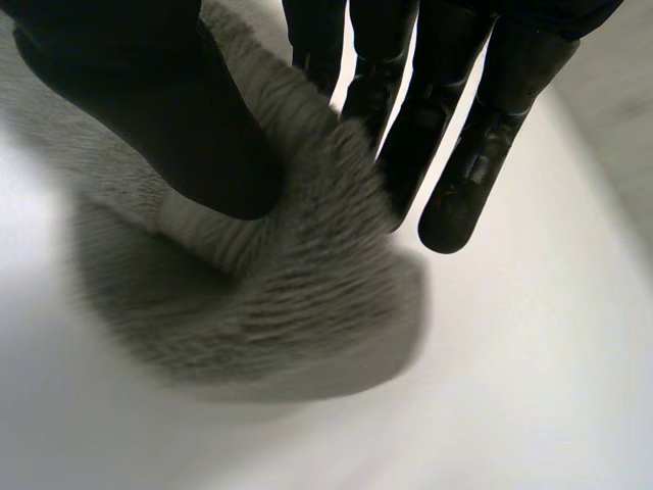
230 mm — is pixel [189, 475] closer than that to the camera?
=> yes
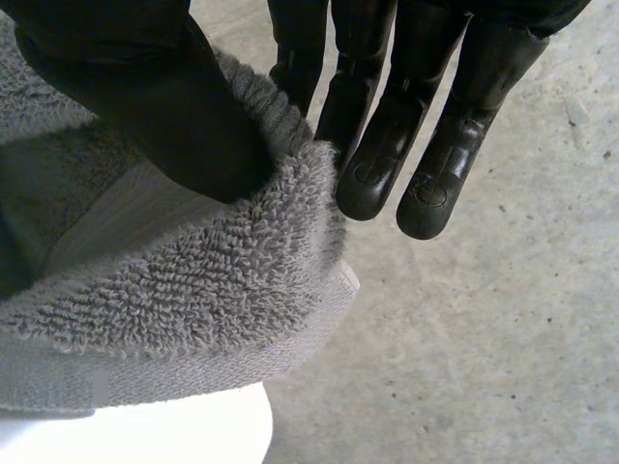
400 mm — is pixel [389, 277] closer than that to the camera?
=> no
